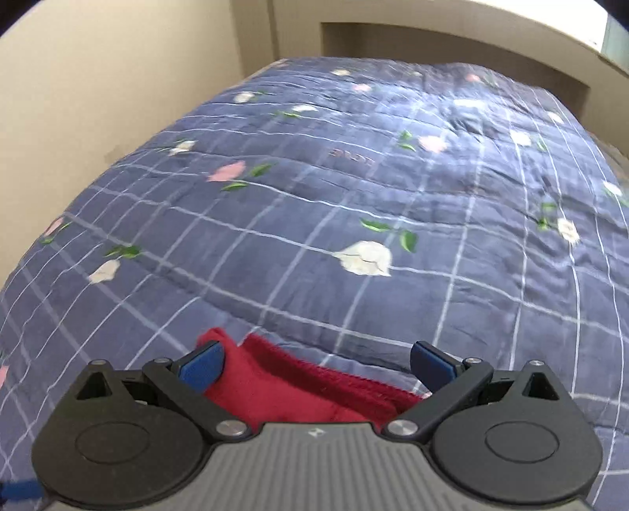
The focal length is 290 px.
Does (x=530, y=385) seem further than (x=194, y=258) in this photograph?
No

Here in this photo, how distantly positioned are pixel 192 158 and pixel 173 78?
3.858 ft

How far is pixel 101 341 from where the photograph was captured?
0.216 meters

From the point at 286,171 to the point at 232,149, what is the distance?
12.0 cm

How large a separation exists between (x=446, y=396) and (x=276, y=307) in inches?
7.07

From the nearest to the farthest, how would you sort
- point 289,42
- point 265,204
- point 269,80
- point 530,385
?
1. point 530,385
2. point 265,204
3. point 269,80
4. point 289,42

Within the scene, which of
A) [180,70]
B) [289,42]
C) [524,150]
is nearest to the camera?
[524,150]

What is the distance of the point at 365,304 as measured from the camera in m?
0.226

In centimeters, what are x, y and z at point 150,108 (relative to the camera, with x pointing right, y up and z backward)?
(-80.1, 79.3, -106.0)

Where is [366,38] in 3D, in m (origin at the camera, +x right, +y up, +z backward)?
(0.285, 1.407, -1.302)

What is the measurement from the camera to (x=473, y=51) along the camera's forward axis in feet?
3.514

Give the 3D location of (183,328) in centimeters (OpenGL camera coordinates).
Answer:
(-11.4, -4.5, -22.6)

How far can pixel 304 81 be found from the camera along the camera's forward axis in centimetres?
61.6

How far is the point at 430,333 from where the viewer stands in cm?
20.0

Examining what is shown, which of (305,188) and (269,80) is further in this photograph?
(269,80)

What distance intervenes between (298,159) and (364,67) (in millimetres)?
583

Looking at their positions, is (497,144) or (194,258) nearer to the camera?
(194,258)

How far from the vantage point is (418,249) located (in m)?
0.256

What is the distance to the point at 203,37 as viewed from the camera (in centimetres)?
108.8

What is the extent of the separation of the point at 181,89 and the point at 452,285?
157.9 cm

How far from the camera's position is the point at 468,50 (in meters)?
1.080

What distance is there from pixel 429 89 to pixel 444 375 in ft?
2.384

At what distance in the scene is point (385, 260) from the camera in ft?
0.830
